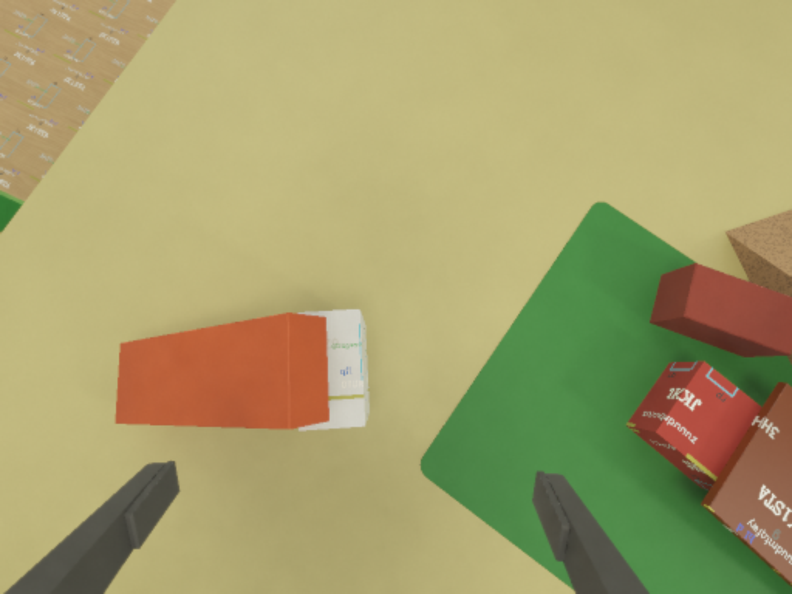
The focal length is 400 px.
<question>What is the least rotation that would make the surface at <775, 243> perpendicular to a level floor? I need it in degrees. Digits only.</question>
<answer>57</answer>
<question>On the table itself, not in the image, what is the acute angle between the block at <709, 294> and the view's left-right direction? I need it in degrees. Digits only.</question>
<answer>20</answer>
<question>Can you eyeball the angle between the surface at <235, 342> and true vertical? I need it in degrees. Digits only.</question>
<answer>56</answer>
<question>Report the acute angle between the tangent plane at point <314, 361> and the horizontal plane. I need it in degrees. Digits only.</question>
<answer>56</answer>
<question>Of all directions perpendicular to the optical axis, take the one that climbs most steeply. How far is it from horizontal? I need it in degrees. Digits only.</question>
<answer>11</answer>
